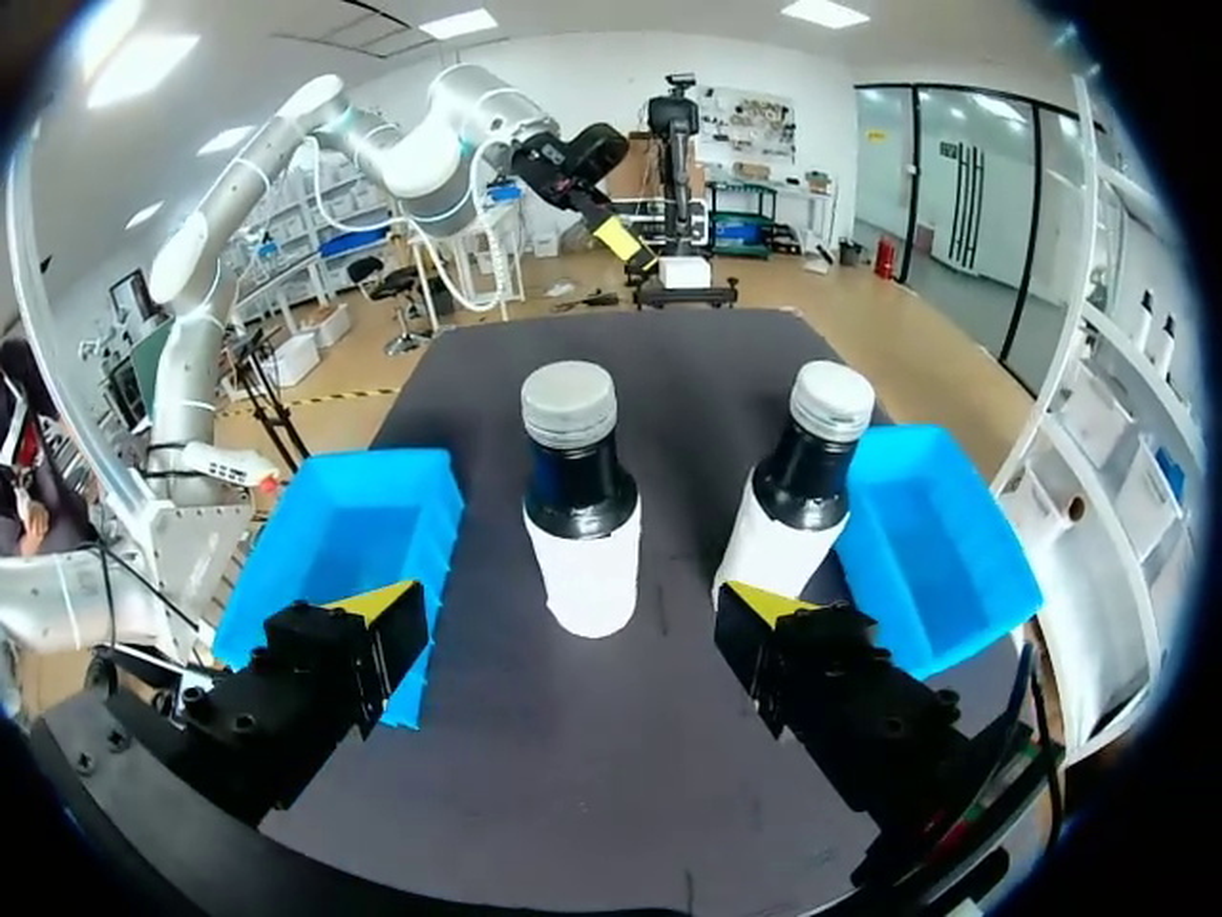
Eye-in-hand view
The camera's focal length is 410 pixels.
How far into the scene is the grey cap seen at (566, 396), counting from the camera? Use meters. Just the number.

0.158

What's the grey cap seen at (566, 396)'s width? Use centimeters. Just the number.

3.7

